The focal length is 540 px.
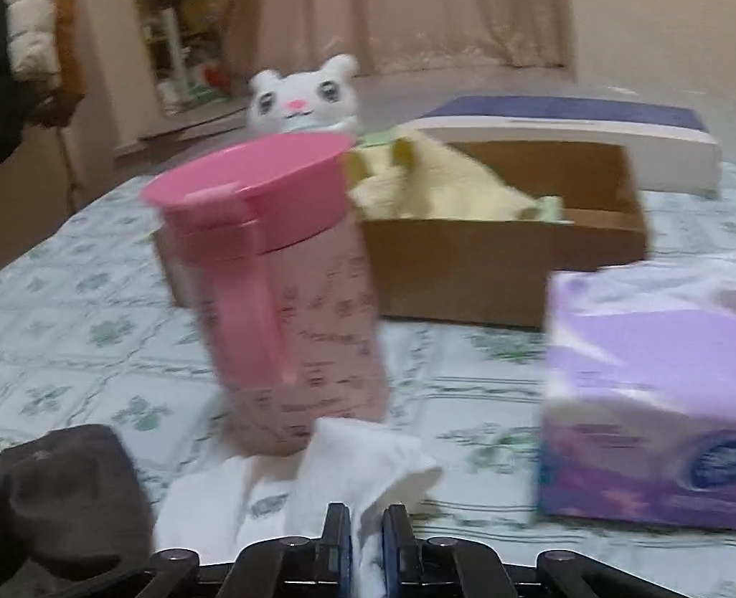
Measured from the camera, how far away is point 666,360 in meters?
0.161

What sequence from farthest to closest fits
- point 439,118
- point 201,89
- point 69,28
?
1. point 201,89
2. point 69,28
3. point 439,118

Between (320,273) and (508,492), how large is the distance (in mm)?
118

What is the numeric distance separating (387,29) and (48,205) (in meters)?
1.420

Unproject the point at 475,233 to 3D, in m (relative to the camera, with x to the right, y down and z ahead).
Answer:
(0.058, -0.037, 0.289)

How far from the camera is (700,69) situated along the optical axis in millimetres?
1097

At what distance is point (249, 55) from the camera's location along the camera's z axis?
2.166 m

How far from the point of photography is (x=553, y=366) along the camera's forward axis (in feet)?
0.570

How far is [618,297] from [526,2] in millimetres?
1966

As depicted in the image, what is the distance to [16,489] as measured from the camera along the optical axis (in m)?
0.182

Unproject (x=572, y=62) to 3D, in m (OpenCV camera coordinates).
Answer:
(0.554, -0.673, 1.308)

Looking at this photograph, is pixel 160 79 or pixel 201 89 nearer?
pixel 160 79

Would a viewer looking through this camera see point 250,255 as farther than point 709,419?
Yes

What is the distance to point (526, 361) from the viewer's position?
0.933 feet

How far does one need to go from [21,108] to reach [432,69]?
153.3 cm

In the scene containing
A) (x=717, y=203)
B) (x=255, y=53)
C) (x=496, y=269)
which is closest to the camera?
(x=496, y=269)

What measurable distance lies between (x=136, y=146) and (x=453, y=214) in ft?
5.232

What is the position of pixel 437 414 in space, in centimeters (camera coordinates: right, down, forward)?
(3.5, 5.6, 25.9)

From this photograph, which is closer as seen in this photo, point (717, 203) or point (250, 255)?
point (250, 255)

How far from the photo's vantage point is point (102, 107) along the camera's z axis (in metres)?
1.620

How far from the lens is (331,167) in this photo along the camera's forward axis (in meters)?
0.204

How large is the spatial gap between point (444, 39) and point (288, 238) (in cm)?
206.5

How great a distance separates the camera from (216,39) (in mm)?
2145
